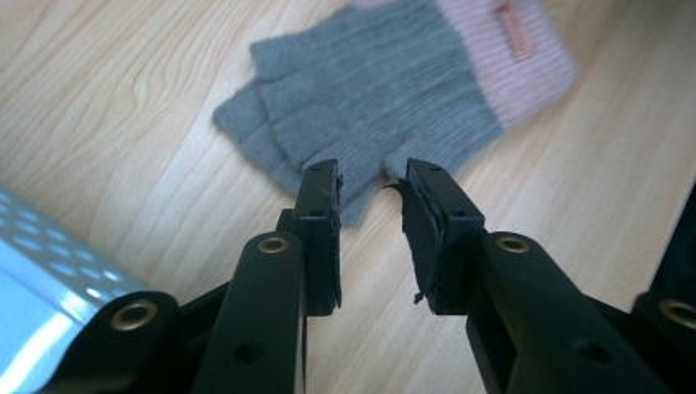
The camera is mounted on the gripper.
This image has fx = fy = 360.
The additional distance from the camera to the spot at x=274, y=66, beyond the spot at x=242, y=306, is 5.0 inches.
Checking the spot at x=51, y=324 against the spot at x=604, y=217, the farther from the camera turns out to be the spot at x=604, y=217.
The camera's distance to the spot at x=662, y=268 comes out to 7.6 inches.
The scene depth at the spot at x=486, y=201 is 7.4 inches.
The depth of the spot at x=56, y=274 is 3.5 inches.
